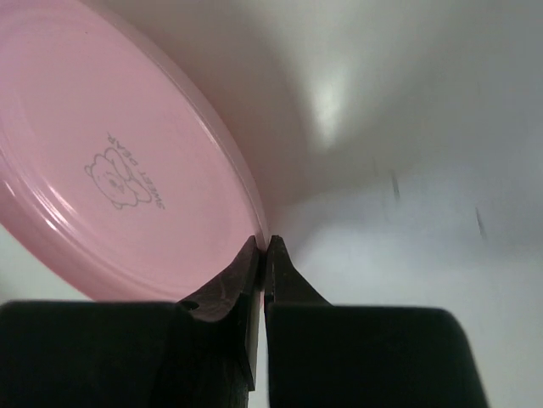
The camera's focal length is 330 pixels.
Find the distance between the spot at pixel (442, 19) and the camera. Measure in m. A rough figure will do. It's roughly 0.10 m from the lens.
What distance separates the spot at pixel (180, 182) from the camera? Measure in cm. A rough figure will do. About 16 cm.
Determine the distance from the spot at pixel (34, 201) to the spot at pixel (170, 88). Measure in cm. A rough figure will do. It's about 15 cm.
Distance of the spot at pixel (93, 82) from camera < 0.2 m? Yep
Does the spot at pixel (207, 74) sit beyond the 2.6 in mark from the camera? Yep
